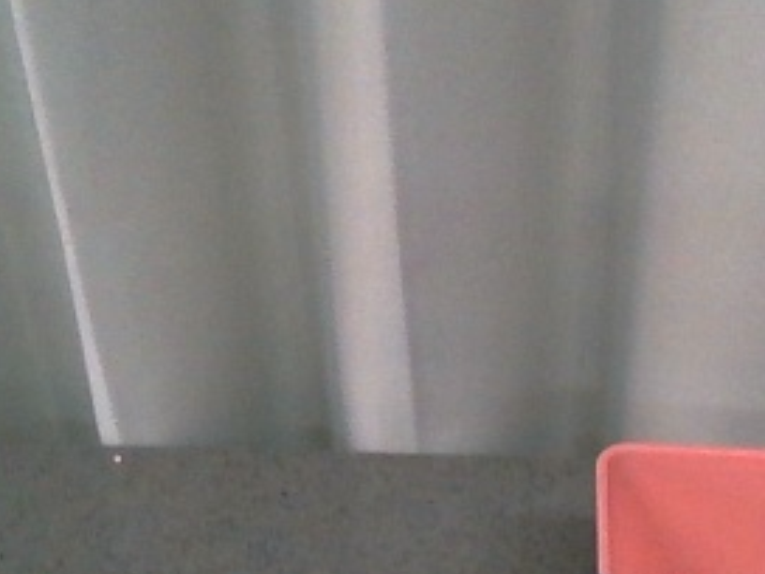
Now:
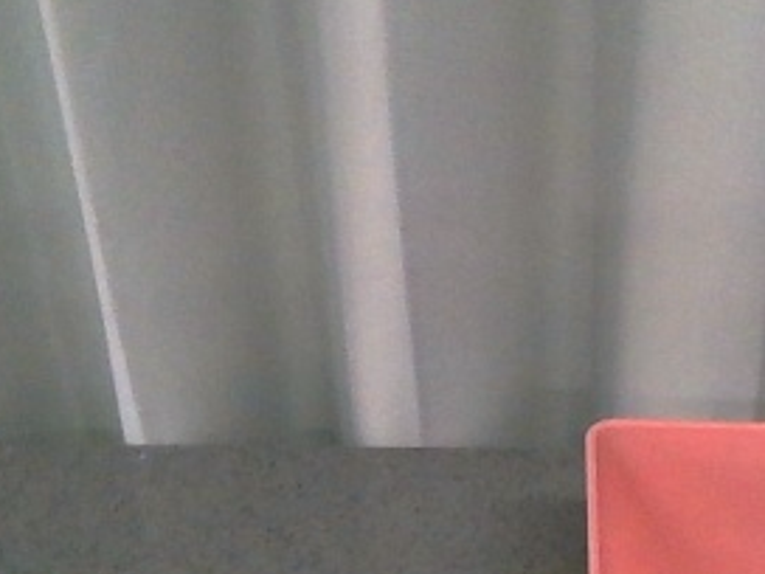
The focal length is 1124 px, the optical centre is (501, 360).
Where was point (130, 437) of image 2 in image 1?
[105, 437]
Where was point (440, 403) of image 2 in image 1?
[437, 405]
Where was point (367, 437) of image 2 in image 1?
[358, 441]
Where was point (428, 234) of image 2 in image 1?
[427, 227]
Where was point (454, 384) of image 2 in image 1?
[452, 386]
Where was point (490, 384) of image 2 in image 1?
[491, 386]
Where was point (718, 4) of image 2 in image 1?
out of view
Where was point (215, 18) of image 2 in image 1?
out of view
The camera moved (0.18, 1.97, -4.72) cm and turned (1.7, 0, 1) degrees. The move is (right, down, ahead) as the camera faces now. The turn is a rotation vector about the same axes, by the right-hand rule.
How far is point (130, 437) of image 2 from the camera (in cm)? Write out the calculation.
Match in image 1: (105, 437)
Lens distortion: small
Corrected for the turn = (105, 437) rotated by (-1.7, 0, -1) degrees = (106, 478)
Parallax in y = 478 − 437 = 41 px
Pixels from centre = 478 − 360 = 118 px
Depth = (focal length × move down − pixels from centre × move ahead) / parallax = (1124 × 1.97 − 118 × (-4.72)) / 41 = (2214.28 − (-556.96)) / 41 = 2771.24 / 41 = 67.6 cm
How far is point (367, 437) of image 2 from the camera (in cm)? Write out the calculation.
Match in image 1: (358, 441)
Lens distortion: small
Corrected for the turn = (358, 441) rotated by (-1.7, 0, -1) degrees = (359, 477)
Parallax in y = 477 − 437 = 40 px
Pixels from centre = 477 − 360 = 117 px
Depth = (focal length × move down − pixels from centre × move ahead) / parallax = (1124 × 1.97 − 117 × (-4.72)) / 40 = (2214.28 − (-552.24)) / 40 = 2766.52 / 40 = 69.2 cm
